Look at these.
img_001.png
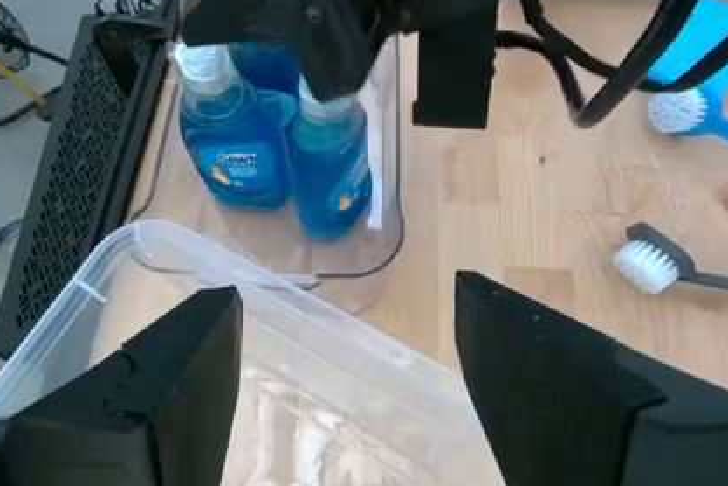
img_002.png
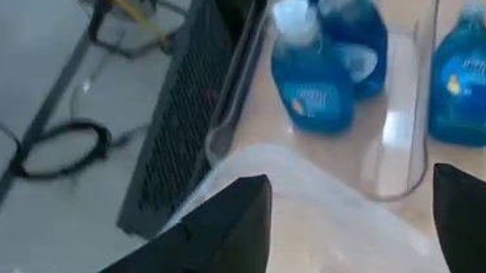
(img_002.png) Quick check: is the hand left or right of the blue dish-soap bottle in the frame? left
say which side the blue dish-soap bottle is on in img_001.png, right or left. left
